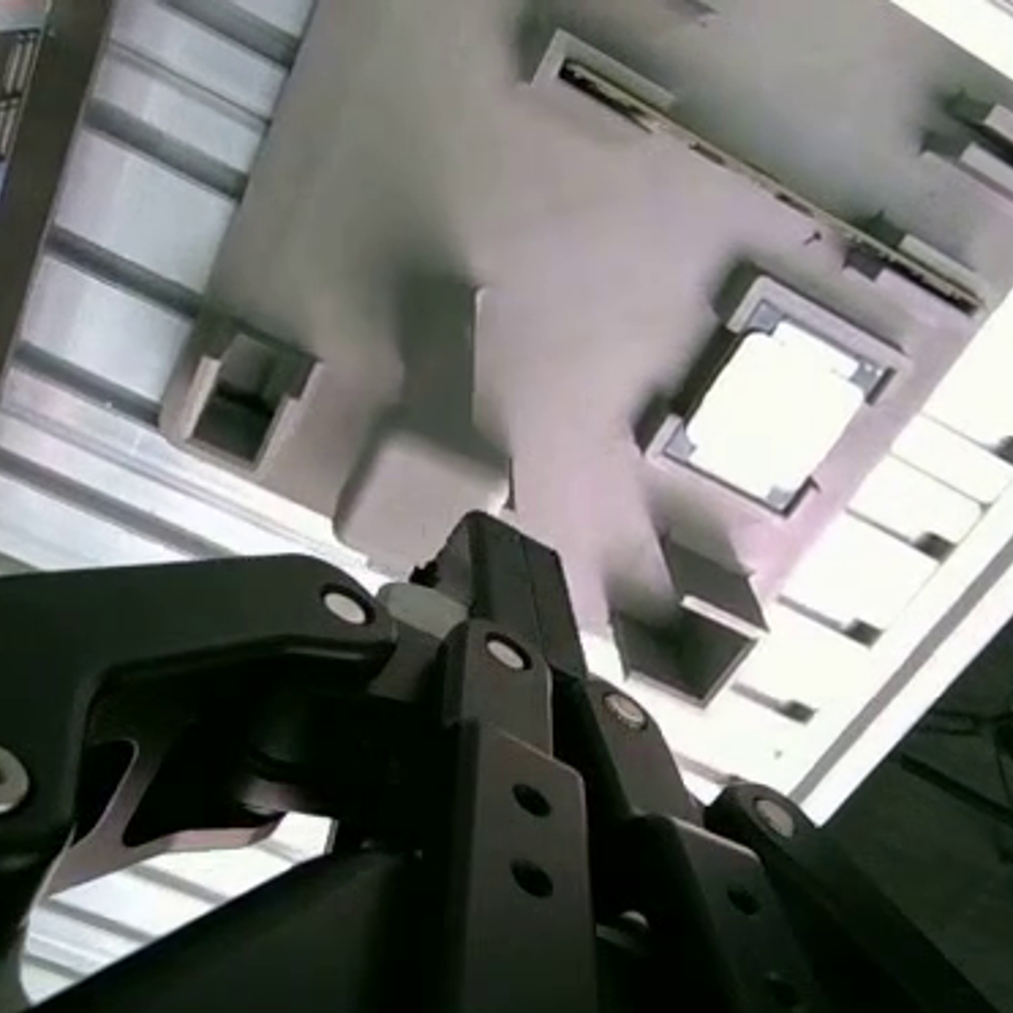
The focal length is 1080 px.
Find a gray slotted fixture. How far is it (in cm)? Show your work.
Position in the image: (521, 219)
Edges: (276, 125), (919, 408)
Apparent size = sqrt((919 - 276)**2 + (408 - 125)**2) = 703 px
Actual size ~ 21.7 cm
Distance from the camera = focal length * actual size / apparent size = 1080 * 21.7 / 703 = 33.3 cm
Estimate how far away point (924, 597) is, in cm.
38.6
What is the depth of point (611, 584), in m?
0.38
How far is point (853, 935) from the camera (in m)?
0.10
